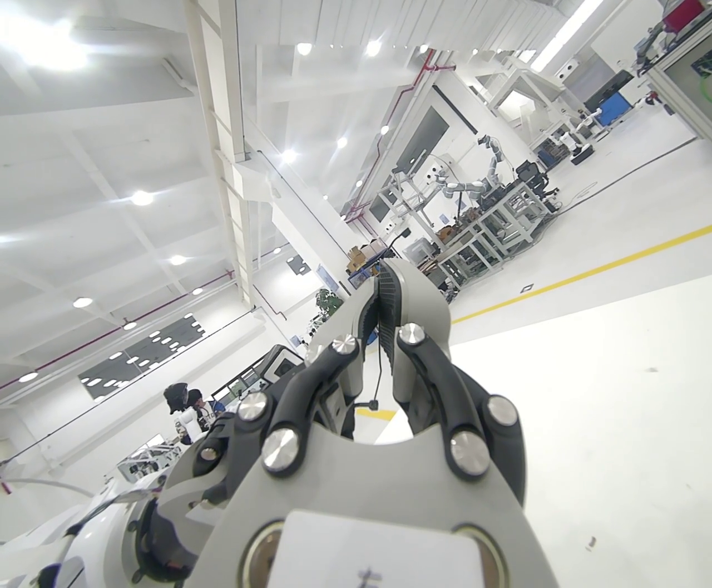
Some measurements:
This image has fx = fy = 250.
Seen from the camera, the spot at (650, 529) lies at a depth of 19.4 cm.
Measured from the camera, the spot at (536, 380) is 41.0 cm away.
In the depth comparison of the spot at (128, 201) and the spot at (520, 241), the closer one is the spot at (520, 241).
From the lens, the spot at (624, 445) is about 25.5 cm away.
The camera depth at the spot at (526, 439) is 33.6 cm.
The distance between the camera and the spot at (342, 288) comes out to 608.9 cm.
